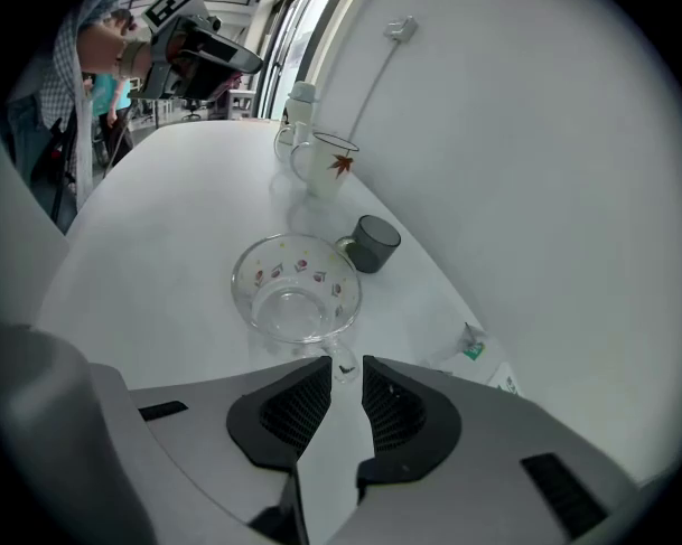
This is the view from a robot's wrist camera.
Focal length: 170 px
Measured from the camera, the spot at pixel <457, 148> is 0.299 metres away.
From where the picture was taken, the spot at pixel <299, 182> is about 0.296 metres away.
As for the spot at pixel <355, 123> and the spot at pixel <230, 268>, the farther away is the spot at pixel <355, 123>.
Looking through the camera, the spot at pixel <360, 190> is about 0.367 metres away.
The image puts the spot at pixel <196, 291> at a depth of 0.125 metres.
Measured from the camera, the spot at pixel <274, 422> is 0.055 metres away.
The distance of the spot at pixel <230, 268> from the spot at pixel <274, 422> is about 0.143 metres.
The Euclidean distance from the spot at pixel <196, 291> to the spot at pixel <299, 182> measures 0.259 metres.
